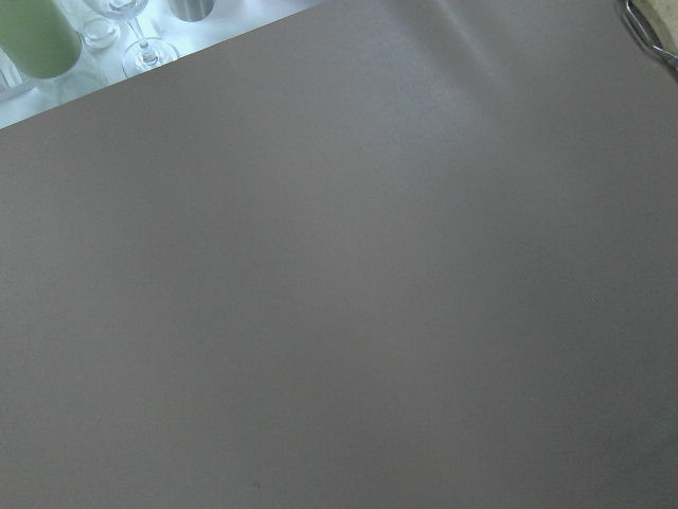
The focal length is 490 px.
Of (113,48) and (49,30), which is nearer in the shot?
(49,30)

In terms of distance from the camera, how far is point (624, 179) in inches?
20.21

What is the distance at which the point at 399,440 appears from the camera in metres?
0.435

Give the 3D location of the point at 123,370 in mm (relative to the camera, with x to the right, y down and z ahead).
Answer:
(-190, 100, 434)

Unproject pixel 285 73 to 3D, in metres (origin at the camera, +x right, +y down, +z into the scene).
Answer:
(-0.057, -0.193, 0.517)

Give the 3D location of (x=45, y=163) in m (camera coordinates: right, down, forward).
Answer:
(-0.285, -0.091, 0.476)

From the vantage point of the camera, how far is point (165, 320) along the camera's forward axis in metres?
0.447

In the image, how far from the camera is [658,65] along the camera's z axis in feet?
1.810

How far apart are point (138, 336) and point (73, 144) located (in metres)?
0.202

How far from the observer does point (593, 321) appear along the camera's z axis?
0.473 meters

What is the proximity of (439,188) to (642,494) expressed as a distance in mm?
334

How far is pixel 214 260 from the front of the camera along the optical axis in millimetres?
463

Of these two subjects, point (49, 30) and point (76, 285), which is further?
point (49, 30)

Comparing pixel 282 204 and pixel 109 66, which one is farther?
pixel 109 66

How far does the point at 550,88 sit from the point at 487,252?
204 millimetres

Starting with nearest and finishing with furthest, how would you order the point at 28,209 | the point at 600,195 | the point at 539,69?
the point at 28,209 < the point at 600,195 < the point at 539,69

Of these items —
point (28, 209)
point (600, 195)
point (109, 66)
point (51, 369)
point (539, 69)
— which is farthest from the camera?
point (109, 66)

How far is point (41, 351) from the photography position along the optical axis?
433mm

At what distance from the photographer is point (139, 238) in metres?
0.464

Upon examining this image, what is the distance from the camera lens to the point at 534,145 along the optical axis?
0.516m

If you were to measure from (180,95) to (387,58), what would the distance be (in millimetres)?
221

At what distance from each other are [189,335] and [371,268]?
0.178m

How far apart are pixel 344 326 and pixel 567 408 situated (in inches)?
8.55
